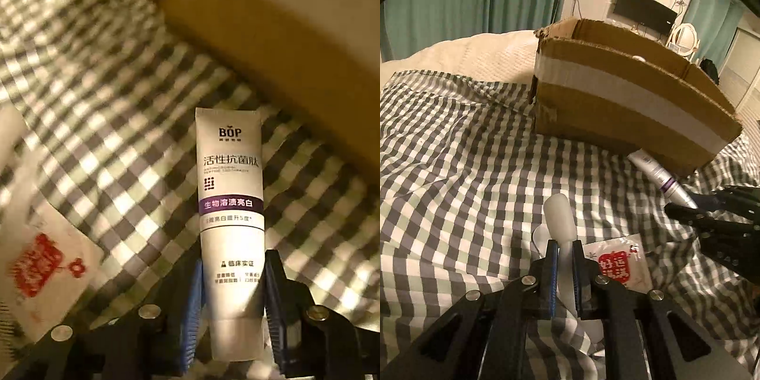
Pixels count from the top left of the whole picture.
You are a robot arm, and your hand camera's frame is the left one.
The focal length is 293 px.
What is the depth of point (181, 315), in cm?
7.6
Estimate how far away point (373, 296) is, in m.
0.142
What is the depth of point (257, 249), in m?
0.113
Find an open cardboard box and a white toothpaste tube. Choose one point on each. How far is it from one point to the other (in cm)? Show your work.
Open cardboard box: pixel (352, 21), depth ≈ 8.3 cm
White toothpaste tube: pixel (231, 224), depth ≈ 11.2 cm
Gap across the image ≈ 8.3 cm
Depth gap = 11.2 - 8.3 = 2.9 cm
Total distance = sqrt(gap across the image^2 + depth gap^2) = sqrt(8.3^2 + 2.9^2) = 8.8 cm
